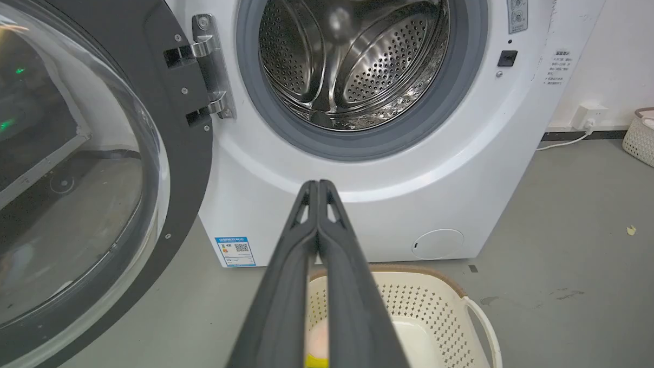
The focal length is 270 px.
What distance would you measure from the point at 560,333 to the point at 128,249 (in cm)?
77.9

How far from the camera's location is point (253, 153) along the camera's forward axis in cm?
45.1

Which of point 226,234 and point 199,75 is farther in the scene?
point 226,234

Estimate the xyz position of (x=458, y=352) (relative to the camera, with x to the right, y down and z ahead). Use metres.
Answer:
(0.221, 0.283, 0.426)

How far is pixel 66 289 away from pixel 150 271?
0.09 meters

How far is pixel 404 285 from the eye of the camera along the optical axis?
490mm

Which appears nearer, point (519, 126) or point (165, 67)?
point (165, 67)

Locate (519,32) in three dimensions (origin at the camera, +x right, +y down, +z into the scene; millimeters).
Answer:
(260, -204, 347)

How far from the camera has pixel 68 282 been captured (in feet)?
0.94

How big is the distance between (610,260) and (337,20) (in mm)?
928

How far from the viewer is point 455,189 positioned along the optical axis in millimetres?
485

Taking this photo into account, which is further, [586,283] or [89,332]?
[586,283]

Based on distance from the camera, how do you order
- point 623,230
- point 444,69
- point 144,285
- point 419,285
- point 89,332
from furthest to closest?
point 623,230, point 419,285, point 444,69, point 144,285, point 89,332

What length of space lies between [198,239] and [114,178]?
467 millimetres

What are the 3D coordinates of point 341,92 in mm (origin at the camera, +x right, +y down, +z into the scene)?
(41, -254, 742)

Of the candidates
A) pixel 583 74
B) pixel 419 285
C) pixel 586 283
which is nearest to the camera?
pixel 419 285

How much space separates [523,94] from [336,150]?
0.958ft

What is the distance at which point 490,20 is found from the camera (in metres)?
0.34

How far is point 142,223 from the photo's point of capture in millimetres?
302

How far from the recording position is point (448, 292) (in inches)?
17.77

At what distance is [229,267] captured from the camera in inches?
24.42

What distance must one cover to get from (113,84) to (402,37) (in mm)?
579

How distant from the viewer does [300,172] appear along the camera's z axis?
0.47 meters
